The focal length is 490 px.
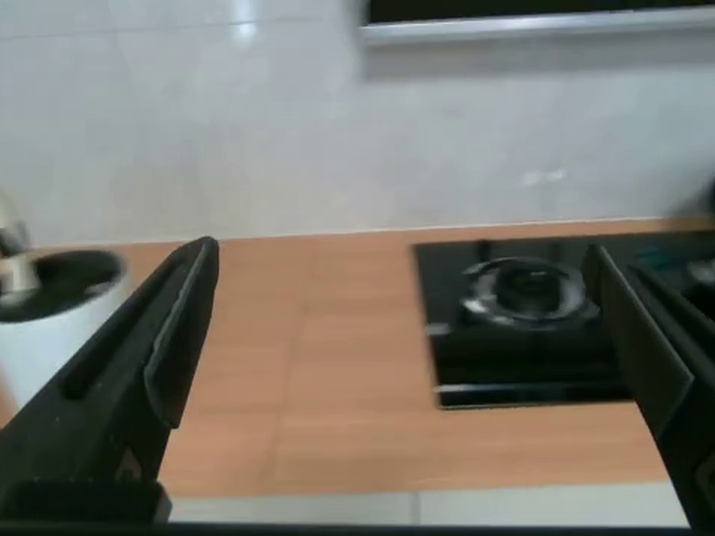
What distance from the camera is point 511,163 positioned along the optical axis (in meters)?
0.933

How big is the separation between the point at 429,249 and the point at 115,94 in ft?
2.069

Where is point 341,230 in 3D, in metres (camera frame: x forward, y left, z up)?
(1.016, 0.033, 0.079)

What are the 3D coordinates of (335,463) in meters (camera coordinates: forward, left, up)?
(0.516, 0.023, -0.208)

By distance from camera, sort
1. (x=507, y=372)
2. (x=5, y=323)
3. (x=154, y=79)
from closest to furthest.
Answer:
(x=5, y=323), (x=507, y=372), (x=154, y=79)

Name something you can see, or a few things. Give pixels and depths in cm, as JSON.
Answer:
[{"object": "holder", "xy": [43, 328], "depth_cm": 44.3}, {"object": "hob", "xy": [550, 320], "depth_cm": 69.7}]

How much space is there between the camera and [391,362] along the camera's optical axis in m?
0.647

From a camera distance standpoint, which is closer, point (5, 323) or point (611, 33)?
point (5, 323)

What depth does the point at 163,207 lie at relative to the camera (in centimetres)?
99.2

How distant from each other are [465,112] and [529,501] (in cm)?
65.0

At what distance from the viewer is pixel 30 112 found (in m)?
0.894

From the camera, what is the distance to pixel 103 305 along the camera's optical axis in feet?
1.593

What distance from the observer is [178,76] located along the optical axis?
0.856 meters

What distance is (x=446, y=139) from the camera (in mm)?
908

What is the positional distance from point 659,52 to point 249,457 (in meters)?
0.914

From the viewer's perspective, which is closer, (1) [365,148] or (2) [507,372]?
(2) [507,372]

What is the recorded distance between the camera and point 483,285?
776mm

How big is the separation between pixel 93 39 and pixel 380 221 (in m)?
0.599
